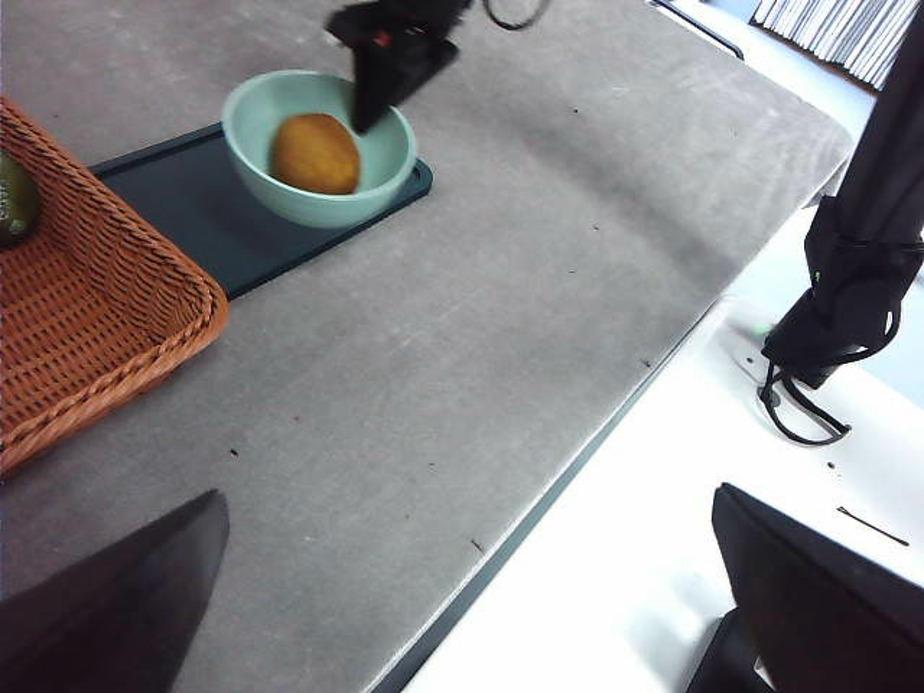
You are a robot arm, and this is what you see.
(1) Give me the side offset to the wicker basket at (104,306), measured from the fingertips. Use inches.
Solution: left: 9.4 inches
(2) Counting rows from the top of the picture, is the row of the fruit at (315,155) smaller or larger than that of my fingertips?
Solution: smaller
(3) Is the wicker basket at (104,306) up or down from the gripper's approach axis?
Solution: down
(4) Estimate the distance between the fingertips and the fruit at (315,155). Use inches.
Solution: about 16.6 inches
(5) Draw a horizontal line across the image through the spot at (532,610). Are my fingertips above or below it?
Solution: above
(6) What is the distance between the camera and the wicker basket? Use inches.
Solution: about 16.8 inches
